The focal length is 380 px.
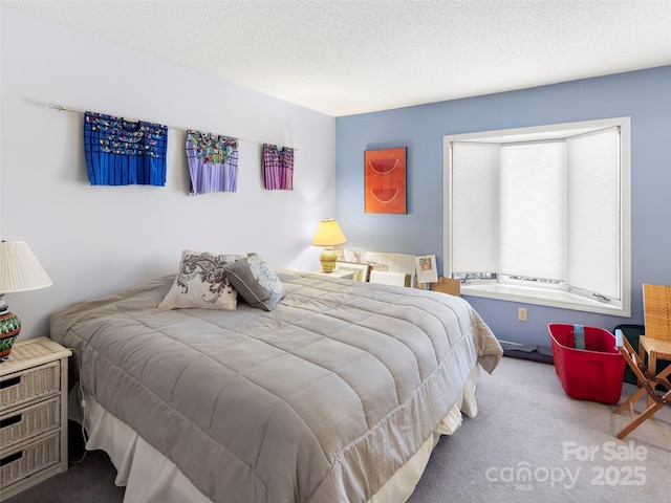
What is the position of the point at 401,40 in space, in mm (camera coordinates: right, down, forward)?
(431, -1390, 2525)

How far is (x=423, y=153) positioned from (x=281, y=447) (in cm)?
349

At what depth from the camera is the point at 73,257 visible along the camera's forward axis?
2453 mm

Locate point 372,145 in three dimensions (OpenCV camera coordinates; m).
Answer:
(0.43, -1.22, 4.39)

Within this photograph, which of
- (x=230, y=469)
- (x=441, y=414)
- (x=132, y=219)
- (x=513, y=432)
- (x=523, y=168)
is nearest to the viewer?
(x=230, y=469)

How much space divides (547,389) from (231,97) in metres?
3.51

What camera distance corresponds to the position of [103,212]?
8.46 ft

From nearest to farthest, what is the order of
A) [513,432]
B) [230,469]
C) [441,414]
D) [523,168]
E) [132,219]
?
[230,469]
[441,414]
[513,432]
[132,219]
[523,168]

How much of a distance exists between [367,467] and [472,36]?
2.53 meters

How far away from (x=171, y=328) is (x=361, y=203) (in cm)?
294

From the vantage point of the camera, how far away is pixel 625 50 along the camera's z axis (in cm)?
266

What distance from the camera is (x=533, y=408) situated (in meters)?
2.60

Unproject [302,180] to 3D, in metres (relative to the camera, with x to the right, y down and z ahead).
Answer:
(-0.37, -0.78, 4.25)

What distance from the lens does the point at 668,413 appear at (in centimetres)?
251

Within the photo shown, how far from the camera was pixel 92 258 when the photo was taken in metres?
2.54

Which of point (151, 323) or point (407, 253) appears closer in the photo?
point (151, 323)

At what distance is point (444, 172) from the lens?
3938 mm

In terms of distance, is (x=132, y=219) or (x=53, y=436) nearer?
(x=53, y=436)

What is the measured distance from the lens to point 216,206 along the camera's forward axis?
3.33 meters

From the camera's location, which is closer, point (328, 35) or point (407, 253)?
point (328, 35)

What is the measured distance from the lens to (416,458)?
171 cm

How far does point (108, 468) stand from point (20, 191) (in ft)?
5.33

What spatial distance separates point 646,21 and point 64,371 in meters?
3.83
